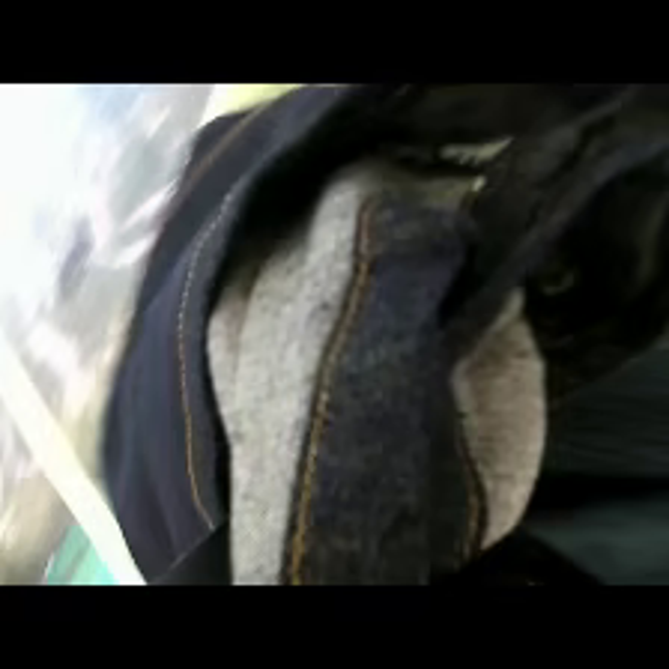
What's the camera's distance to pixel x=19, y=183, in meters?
0.808 meters
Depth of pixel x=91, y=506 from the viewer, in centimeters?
72.2 centimeters
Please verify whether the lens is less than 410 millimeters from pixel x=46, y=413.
no
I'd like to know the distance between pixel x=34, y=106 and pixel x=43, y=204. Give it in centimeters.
11.9 centimeters
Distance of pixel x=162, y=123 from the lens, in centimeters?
68.4 centimeters
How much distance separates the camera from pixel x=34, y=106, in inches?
31.4 inches
